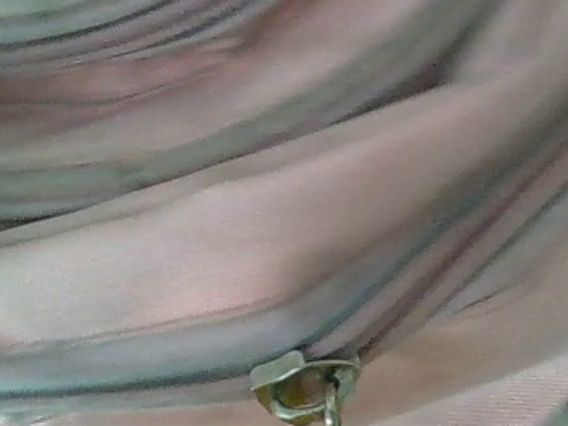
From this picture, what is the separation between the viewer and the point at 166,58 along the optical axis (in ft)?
0.391

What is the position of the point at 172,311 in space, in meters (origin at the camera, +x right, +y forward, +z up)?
(-0.017, 0.098, -0.015)

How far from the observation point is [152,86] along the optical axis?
12.1 cm

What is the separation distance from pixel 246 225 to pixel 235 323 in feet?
0.050

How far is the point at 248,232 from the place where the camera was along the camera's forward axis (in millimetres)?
99

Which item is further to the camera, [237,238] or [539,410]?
[539,410]

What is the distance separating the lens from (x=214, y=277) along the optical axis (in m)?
0.098

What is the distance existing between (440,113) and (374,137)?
0.012 m

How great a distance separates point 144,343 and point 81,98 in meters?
0.051

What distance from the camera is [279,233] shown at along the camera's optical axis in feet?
0.323

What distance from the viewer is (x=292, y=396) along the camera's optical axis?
0.090 metres

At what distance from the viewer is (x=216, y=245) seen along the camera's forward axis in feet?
0.325

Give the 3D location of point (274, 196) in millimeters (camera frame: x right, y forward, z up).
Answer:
(-1, 100, 2)

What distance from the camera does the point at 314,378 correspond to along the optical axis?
9.0 centimetres

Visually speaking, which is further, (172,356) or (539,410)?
(539,410)

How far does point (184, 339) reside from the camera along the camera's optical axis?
97 mm

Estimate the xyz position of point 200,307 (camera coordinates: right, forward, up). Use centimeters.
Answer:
(-1.3, 9.7, -1.5)

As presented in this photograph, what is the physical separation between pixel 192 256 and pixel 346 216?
0.082ft

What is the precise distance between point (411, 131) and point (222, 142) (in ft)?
0.106

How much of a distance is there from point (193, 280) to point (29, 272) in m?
0.029
